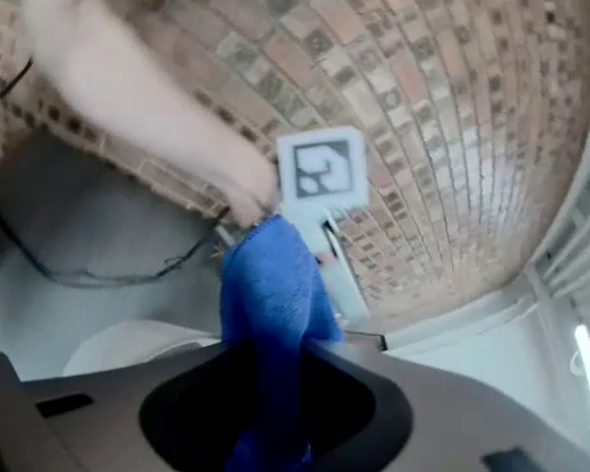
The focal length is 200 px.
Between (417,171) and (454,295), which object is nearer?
(417,171)

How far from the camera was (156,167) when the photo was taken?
45.0 cm

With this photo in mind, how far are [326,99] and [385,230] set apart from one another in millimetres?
568

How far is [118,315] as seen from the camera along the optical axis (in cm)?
29.7

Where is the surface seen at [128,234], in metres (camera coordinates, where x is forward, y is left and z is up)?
(0.391, 0.403, 0.005)

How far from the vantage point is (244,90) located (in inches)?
13.80

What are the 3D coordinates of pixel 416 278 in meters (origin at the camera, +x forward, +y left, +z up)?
(1.261, -0.830, -0.283)

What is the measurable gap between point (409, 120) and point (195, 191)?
0.609m

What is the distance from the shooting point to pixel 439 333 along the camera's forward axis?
8.503 ft

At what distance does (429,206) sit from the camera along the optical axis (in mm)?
699

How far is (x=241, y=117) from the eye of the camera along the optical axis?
0.395 meters

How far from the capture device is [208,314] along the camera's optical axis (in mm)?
470

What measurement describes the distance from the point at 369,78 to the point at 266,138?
0.266 metres

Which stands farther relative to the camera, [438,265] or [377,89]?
[438,265]

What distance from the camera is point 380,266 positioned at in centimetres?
104.0

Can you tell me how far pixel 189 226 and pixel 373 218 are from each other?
634mm

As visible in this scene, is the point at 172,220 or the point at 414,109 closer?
the point at 414,109
